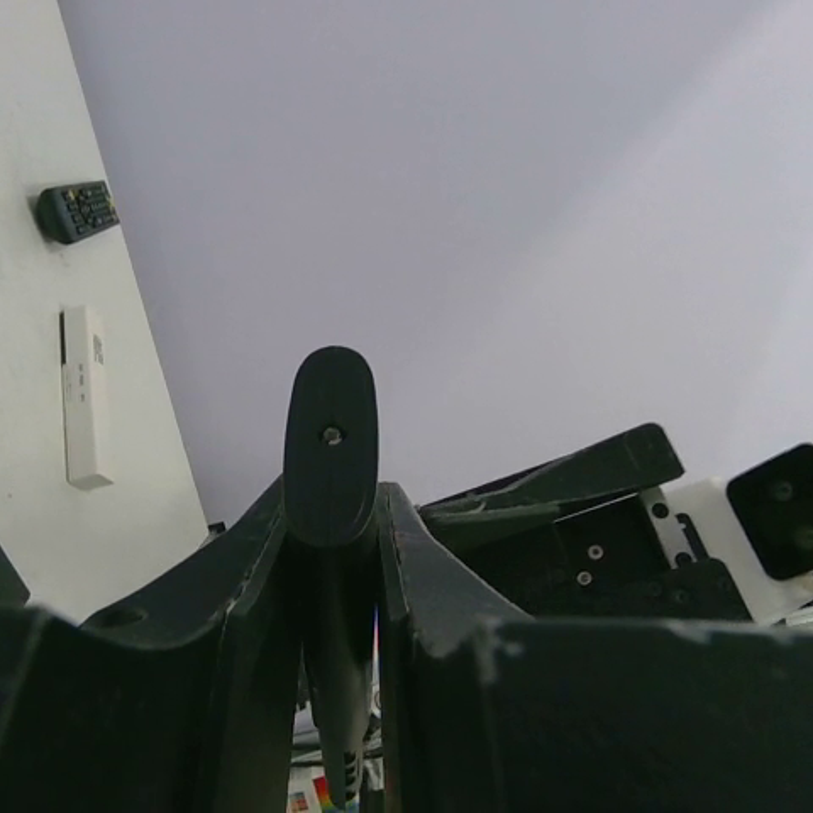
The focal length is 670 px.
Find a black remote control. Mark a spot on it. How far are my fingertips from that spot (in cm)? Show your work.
Where the fingertips would meet: pixel (340, 491), depth: about 14.9 cm
Black remote control: pixel (73, 212), depth: about 57.0 cm
Forward = object depth - fingertip depth = 57.0 - 14.9 = 42.1 cm
Right of the fingertips: about -24.4 cm
Down from the fingertips: about -19.1 cm
Straight-line distance = sqrt(forward^2 + right^2 + down^2) = sqrt(42.1^2 + (-24.4)^2 + (-19.1)^2) = 52.3 cm
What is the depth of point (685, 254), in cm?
80.8
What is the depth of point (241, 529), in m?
0.108
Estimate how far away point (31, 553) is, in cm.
42.7
